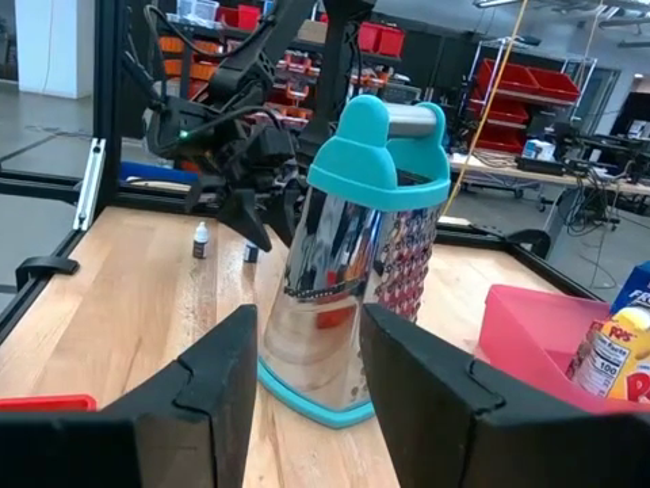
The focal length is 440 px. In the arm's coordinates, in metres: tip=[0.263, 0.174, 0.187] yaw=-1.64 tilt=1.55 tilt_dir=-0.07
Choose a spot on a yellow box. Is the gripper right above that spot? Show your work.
Yellow box: pixel (646, 365)
Where the gripper would land: below the picture
Gap right in the picture ≈ 0.284 m
Gap up in the picture ≈ 0.171 m
Picture right, in the arm's axes = (cos(yaw), sin(yaw)) = (cos(-1.64), sin(-1.64)) = (-0.069, -0.998)
Picture up, in the arm's axes = (-sin(yaw), cos(yaw)) = (0.998, -0.069)
Move = gap right · picture right + gap up · picture up = 0.284 · (-0.069, -0.998) + 0.171 · (0.998, -0.069) = (0.151, -0.295) m
Target = tip + move = (0.263, 0.174) + (0.151, -0.295) = (0.414, -0.121) m
Distance to move = √(0.151² + (-0.295)²) = 0.331 m
Lined up (within 0.02 m)? 0.331 ≥ 0.02, so no
